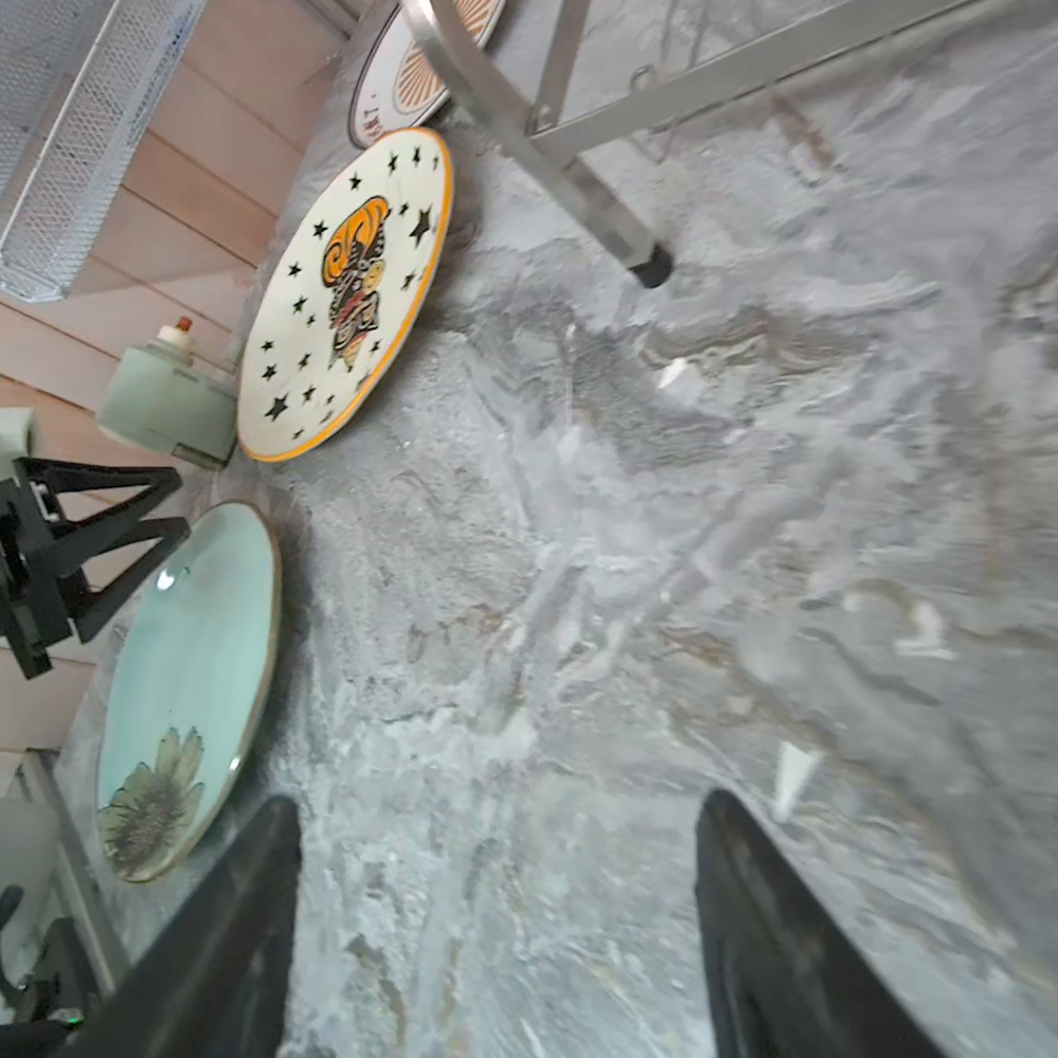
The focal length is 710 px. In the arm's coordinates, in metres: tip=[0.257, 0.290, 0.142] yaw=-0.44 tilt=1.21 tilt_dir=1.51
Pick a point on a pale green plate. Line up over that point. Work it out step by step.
Pale green plate: at (195, 666)
Where the gripper would land: (860, 870)
Gap right in the picture ≈ -0.376 m
Gap up in the picture ≈ 0.122 m
Picture right, in the arm's axes = (cos(yaw), sin(yaw)) = (cos(-0.44), sin(-0.44)) = (0.905, -0.426)
Picture up, in the arm's axes = (-sin(yaw), cos(yaw)) = (0.426, 0.905)
Move = gap right * picture right + gap up * picture up = -0.376 * (0.905, -0.426) + 0.122 * (0.426, 0.905) = (-0.288, 0.271) m
Target = tip + move = (0.257, 0.290) + (-0.288, 0.271) = (-0.031, 0.561) m
Length of the move = sqrt((-0.288)^2 + 0.271^2) = 0.395 m
Lined up to begin with (within 0.02 m)? 0.395 >= 0.02, so no
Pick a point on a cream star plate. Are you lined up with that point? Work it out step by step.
Cream star plate: at (350, 283)
Where the gripper would land: (860, 870)
Gap right in the picture ≈ -0.235 m
Gap up in the picture ≈ 0.330 m
Picture right, in the arm's axes = (cos(yaw), sin(yaw)) = (cos(-0.44), sin(-0.44)) = (0.905, -0.426)
Picture up, in the arm's axes = (-sin(yaw), cos(yaw)) = (0.426, 0.905)
Move = gap right * picture right + gap up * picture up = -0.235 * (0.905, -0.426) + 0.330 * (0.426, 0.905) = (-0.072, 0.399) m
Target = tip + move = (0.257, 0.290) + (-0.072, 0.399) = (0.185, 0.689) m
Length of the move = sqrt((-0.072)^2 + 0.399^2) = 0.405 m
Lined up (within 0.02 m)? 0.405 >= 0.02, so no
